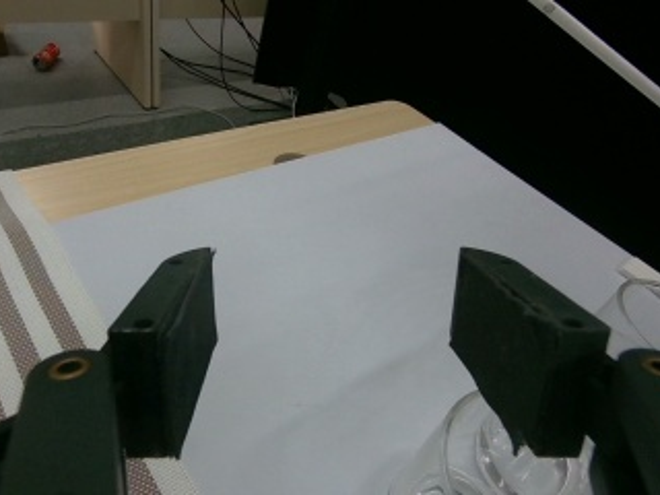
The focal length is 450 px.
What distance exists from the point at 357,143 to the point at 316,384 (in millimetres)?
334

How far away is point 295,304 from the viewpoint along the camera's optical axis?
304mm

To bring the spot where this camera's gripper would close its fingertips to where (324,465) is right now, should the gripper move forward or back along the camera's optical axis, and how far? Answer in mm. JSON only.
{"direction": "forward", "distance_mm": 118}

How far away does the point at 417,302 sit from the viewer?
1.098 feet

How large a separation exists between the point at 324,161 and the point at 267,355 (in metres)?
0.23

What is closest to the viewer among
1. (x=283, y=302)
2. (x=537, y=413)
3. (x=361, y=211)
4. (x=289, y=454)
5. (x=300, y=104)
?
(x=537, y=413)

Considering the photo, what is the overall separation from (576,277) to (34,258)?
428 millimetres

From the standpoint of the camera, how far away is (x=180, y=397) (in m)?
0.07

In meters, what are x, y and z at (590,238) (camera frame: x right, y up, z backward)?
(0.258, 0.009, -0.461)

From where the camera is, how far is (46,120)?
148.6 centimetres

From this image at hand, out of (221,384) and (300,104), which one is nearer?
(221,384)

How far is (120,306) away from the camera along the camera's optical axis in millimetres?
265

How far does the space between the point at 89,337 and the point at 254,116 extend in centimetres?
170.0

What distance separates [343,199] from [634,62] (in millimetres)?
933

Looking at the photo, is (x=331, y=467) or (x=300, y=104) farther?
(x=300, y=104)

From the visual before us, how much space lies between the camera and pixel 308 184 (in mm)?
405

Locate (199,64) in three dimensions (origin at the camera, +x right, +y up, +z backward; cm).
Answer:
(-61.3, 85.3, -204.5)

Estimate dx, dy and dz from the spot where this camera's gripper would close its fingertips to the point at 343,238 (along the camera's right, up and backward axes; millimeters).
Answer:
(9, 15, -251)

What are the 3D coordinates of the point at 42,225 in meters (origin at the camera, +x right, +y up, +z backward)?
(-0.198, 0.015, -0.293)

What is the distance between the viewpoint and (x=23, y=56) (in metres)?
1.75

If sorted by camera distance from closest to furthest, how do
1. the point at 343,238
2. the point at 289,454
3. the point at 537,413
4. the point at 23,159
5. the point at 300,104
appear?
the point at 537,413, the point at 289,454, the point at 343,238, the point at 23,159, the point at 300,104

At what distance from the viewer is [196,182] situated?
0.40 metres

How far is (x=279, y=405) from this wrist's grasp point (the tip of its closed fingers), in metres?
0.16

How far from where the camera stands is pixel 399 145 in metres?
0.50

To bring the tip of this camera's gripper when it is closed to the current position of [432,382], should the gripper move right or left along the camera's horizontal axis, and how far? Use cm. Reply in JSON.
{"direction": "right", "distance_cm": 6.3}

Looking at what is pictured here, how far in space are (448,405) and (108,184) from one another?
0.32m

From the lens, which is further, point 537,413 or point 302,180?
point 302,180
